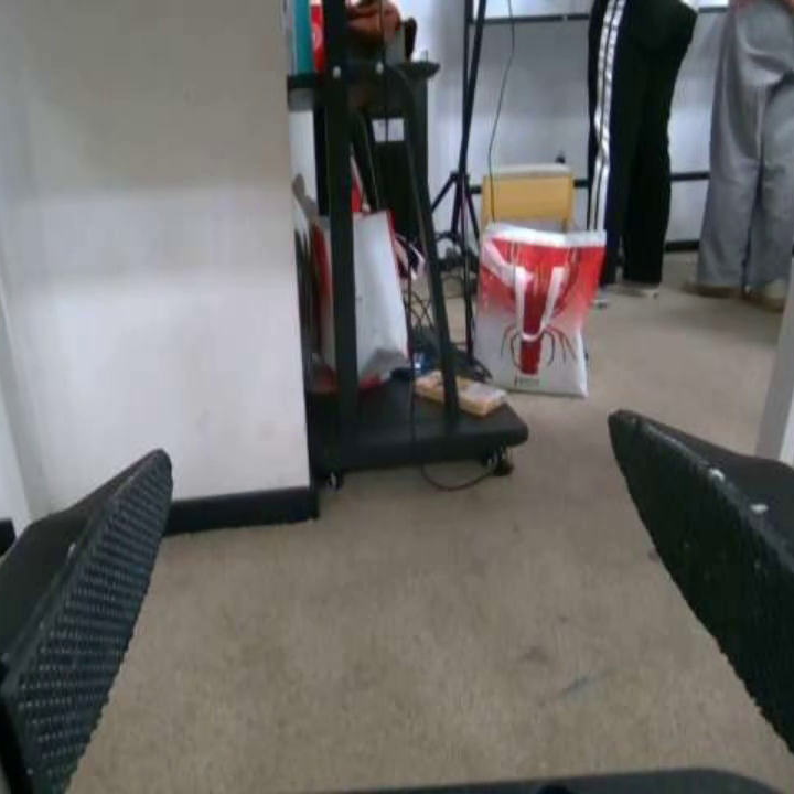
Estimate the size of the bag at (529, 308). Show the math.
Physical span ≈ 26.0 cm
Endpoints: (477, 304), (586, 314)
Apparent span = √((586 - 477)² + (314 - 304)²) = 109 px
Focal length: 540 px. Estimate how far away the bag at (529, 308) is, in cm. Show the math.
Distance = focal length × physical span / apparent span = 540 × 26.0 / 109 = 128.8 cm
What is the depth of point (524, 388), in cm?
139.6
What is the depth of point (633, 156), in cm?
203.6
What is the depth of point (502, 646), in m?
0.70
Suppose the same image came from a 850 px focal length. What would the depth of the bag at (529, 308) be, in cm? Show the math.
Distance = focal length × physical span / apparent span = 850 × 26.0 / 109 = 202.8 cm
